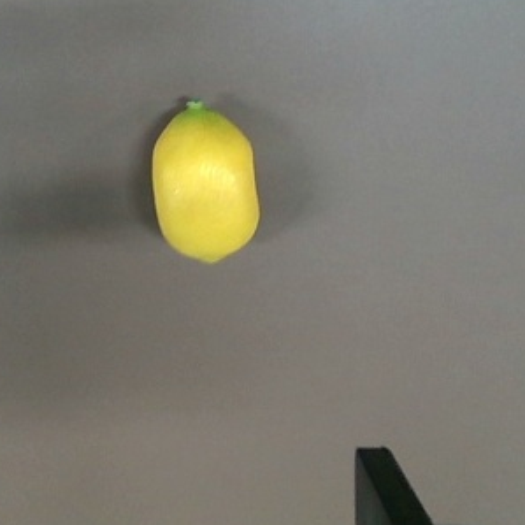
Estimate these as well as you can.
| gripper opening for the lemon | 0.056 m |
| depth of the lemon | 0.360 m |
| max dimension of the lemon | 0.091 m |
